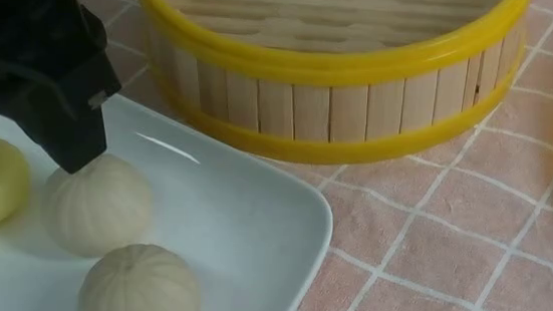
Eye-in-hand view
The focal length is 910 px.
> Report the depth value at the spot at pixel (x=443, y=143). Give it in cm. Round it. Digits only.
49
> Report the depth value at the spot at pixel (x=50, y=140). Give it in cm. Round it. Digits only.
37
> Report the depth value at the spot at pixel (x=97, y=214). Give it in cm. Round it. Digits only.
42
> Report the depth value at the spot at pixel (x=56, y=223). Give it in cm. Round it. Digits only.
42
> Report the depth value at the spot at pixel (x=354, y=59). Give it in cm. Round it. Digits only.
44
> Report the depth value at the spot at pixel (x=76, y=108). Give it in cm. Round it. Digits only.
35
